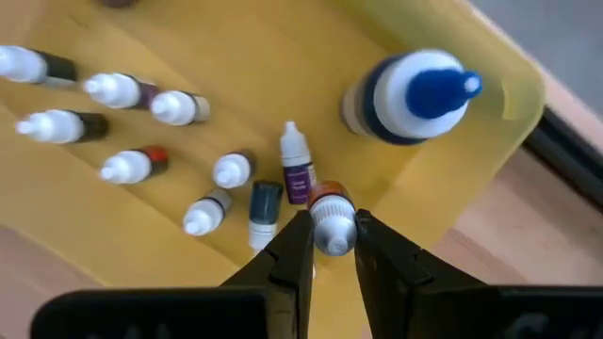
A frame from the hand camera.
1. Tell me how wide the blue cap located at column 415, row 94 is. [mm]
Just about 12 mm.
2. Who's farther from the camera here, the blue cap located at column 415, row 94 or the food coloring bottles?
Looks like the food coloring bottles.
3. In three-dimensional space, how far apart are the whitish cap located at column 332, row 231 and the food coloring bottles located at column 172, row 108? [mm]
approx 104 mm
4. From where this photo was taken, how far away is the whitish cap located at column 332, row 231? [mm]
Around 93 mm.
